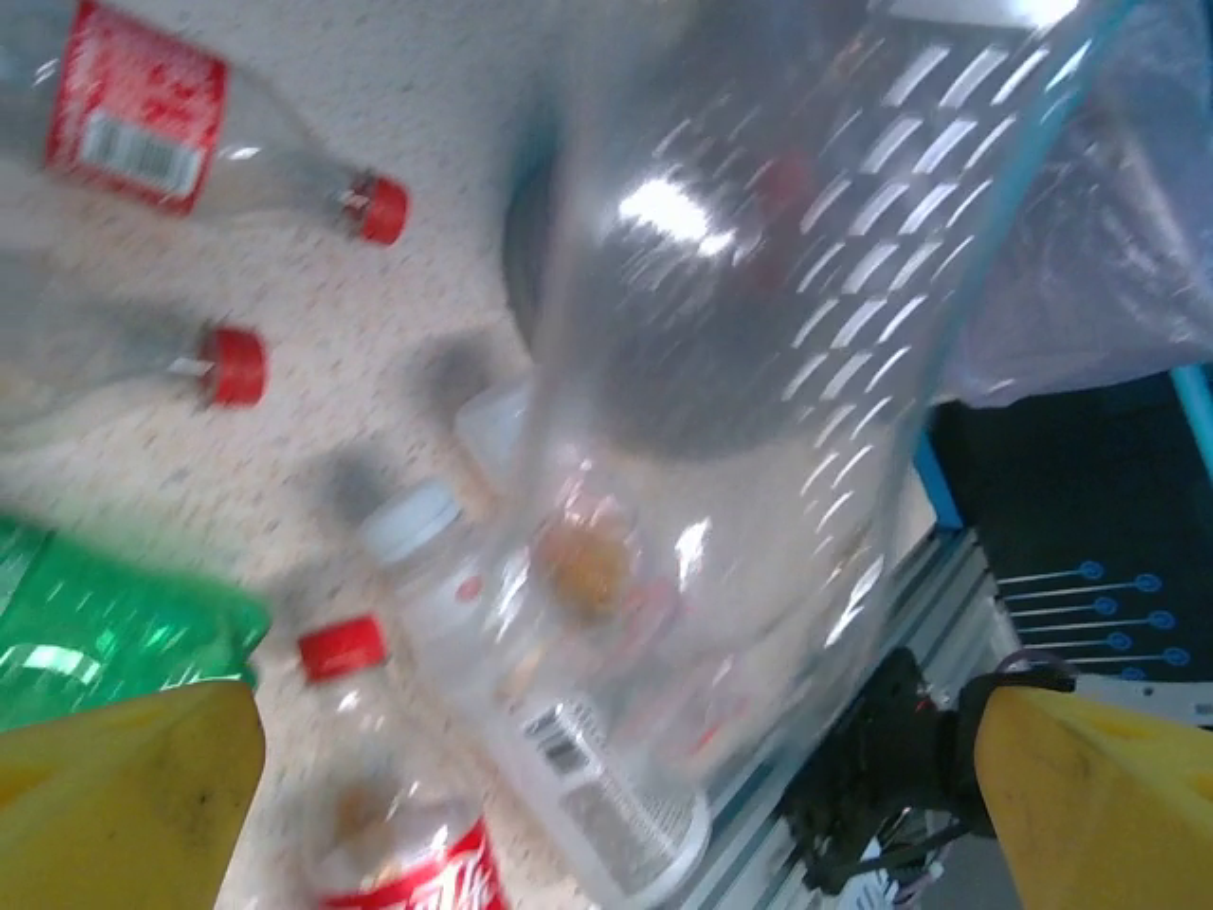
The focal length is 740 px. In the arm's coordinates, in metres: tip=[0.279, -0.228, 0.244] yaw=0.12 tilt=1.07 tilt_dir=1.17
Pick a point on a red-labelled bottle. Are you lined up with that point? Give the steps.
Red-labelled bottle: at (116, 105)
Where the gripper would land if lowered vertically: (167, 738)
Offset right in the image ≈ -0.072 m
Offset up in the image ≈ 0.192 m
Image right, in the arm's axes = (cos(yaw), sin(yaw)) = (cos(0.12), sin(0.12)) = (0.993, 0.120)
Image up, in the arm's axes = (-sin(yaw), cos(yaw)) = (-0.120, 0.993)
Move = offset right · image right + offset up · image up = -0.072 · (0.993, 0.120) + 0.192 · (-0.120, 0.993) = (-0.095, 0.182) m
Goal = tip + move = (0.279, -0.228) + (-0.095, 0.182) = (0.184, -0.046) m
Distance to move = √((-0.095)² + 0.182²) = 0.205 m
Lined up (within 0.02 m)? 0.205 ≥ 0.02, so no
